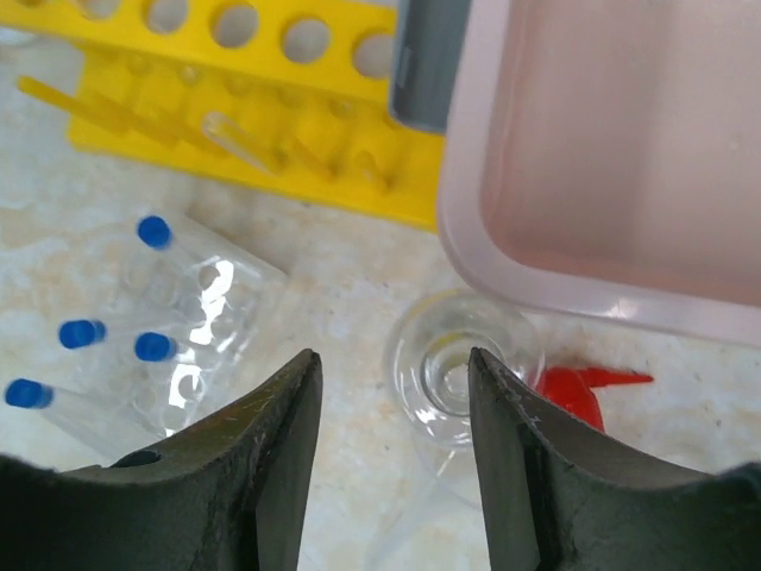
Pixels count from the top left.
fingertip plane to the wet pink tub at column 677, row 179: 6 inches
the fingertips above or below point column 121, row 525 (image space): above
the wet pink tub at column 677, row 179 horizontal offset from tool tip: right: 6 inches
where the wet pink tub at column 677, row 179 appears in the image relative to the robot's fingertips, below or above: above
